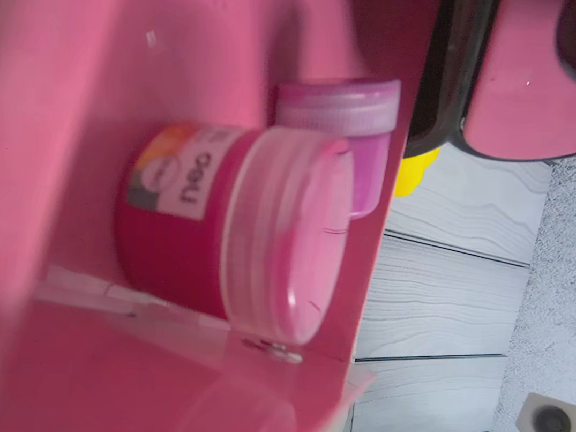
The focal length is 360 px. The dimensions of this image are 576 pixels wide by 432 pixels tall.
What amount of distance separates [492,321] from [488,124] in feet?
1.67

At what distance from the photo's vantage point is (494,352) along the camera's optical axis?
0.58 m

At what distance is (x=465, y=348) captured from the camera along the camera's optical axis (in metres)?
0.59

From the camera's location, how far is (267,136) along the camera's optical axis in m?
0.06

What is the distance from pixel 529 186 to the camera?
547mm

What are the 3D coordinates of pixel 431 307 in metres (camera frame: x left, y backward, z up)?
(-0.213, -0.596, -0.135)

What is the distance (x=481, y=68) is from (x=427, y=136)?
1.25 inches

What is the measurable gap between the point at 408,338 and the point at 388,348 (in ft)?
0.12

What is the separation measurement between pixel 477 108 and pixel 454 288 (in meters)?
0.49

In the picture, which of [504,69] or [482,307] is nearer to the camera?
[504,69]

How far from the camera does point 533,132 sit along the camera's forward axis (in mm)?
151

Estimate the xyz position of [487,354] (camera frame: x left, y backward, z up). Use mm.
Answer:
(-288, -585, -196)

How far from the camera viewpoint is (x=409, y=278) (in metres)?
0.60

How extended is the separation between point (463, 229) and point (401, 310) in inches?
5.60

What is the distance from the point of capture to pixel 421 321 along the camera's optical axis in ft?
1.98

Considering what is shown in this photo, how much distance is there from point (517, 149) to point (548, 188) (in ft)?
1.48

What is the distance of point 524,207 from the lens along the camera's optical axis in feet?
1.81

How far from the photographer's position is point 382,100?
0.306ft

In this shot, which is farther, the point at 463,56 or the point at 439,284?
the point at 439,284

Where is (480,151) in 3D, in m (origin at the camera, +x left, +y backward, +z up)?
(-0.075, -0.169, 0.023)
